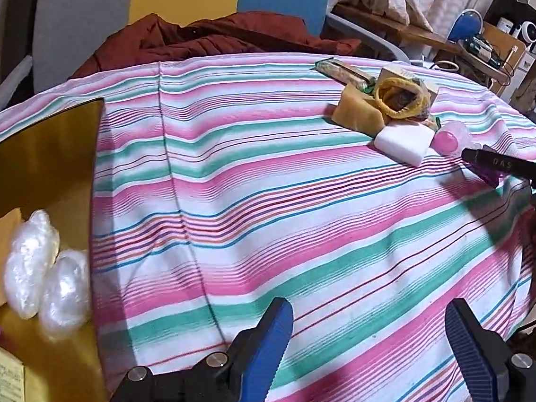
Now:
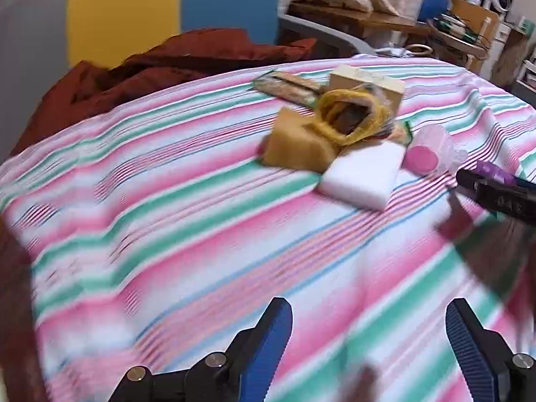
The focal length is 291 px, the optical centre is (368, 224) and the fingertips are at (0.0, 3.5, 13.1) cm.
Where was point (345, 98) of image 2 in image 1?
[400, 84]
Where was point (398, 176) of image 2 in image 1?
[428, 149]
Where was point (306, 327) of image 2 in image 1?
[363, 219]
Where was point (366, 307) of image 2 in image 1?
[405, 217]
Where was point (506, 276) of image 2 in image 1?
[501, 228]
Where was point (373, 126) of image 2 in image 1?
[417, 108]
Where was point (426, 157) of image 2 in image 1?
[449, 140]
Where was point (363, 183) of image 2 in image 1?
[406, 145]
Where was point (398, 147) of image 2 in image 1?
[430, 130]
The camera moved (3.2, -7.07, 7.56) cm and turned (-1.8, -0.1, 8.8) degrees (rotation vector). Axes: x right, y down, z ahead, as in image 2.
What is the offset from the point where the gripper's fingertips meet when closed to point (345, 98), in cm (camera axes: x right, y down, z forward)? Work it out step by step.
Same point in image 1: (400, 84)
Lens distortion: too large to triangulate
Estimated depth: about 23.3 cm
Right of the camera: about -2.0 cm
Down from the camera: about -10.8 cm
From the fingertips = (right, down, depth) - fingertips = (-2.0, -10.8, 23.3) - (0.0, 3.5, 13.1) = (-2.0, -14.3, 10.2) cm
Between the fingers? no
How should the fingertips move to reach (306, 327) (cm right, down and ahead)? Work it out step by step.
Same point in image 1: (363, 219)
Lens distortion: small
Without the rotation = (363, 219) rotated by (1.8, 0.1, -8.8) degrees = (362, 211)
Disparity in y = 211 - 327 = -116 px
Pixels from centre = 211 - 224 = -13 px
Depth = (focal length * move down - pixels from centre * move ahead) / disparity = (291 * (-7.07) - (-13) * 7.56) / (-116) = (-2057.37 - (-98.28)) / (-116) = -1959.09 / (-116) = 16.9 cm
Right of the camera: about -3.8 cm
Down from the camera: about 6.4 cm
From the fingertips = (right, down, depth) - fingertips = (-3.8, 6.4, 16.9) - (0.0, 3.5, 13.1) = (-3.8, 2.9, 3.8) cm
Between the fingers? no
